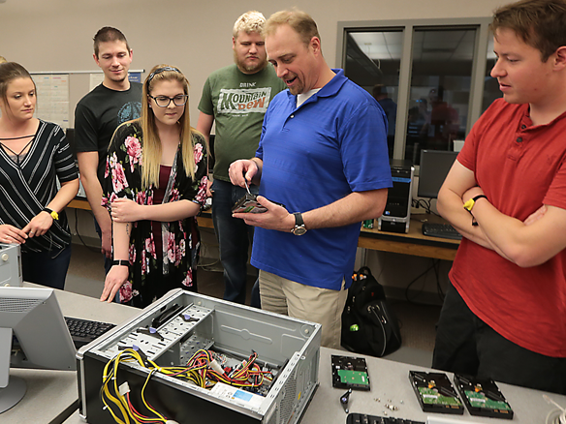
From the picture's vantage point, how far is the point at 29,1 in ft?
13.8

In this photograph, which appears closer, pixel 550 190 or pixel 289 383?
pixel 289 383

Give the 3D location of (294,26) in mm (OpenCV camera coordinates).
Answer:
(32, -554, 1287)

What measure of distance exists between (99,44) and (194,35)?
163cm

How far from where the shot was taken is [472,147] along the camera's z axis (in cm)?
131

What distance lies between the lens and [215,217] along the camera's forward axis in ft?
7.89

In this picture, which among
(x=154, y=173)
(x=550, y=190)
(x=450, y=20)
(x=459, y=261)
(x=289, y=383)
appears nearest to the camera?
(x=289, y=383)

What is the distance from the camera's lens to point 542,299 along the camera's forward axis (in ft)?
3.63

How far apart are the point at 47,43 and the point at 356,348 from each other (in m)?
4.07

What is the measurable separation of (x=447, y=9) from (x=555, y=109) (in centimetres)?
231

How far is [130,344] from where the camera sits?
0.97 meters

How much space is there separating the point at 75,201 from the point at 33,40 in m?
1.95

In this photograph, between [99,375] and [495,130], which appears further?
[495,130]

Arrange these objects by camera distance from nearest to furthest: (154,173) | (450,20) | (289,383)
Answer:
1. (289,383)
2. (154,173)
3. (450,20)

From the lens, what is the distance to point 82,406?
0.94m

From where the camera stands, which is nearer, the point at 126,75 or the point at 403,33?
the point at 126,75

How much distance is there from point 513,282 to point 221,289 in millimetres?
2652

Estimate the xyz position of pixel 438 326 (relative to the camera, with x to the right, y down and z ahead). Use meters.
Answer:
(0.48, 0.36, 1.36)

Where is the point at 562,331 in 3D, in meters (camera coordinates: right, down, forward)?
(0.69, 0.30, 1.10)

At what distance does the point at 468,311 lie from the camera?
4.12 feet

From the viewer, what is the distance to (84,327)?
50.0 inches

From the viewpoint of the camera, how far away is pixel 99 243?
4.45m

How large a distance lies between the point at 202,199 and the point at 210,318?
2.06ft
